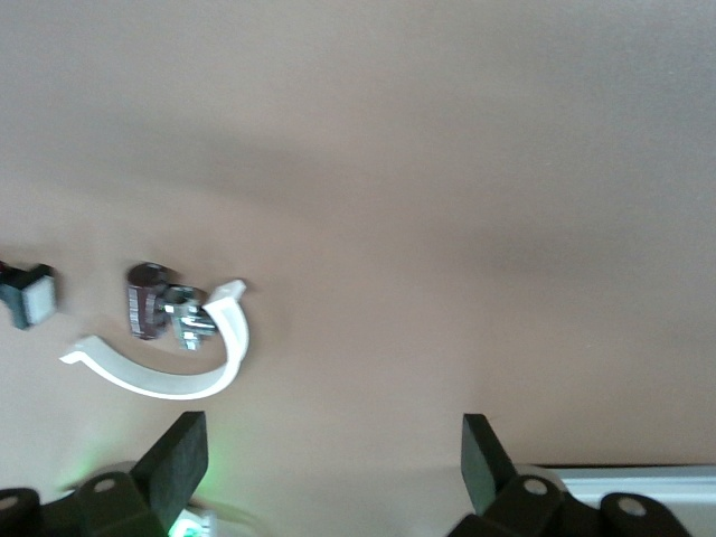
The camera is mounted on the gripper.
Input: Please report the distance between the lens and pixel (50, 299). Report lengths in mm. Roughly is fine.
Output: 368
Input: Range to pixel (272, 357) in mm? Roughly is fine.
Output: 395
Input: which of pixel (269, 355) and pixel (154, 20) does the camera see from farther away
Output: pixel (269, 355)
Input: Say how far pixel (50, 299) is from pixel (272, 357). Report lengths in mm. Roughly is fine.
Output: 195
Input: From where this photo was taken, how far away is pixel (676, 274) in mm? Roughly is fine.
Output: 306
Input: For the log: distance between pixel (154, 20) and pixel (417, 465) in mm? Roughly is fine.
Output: 461
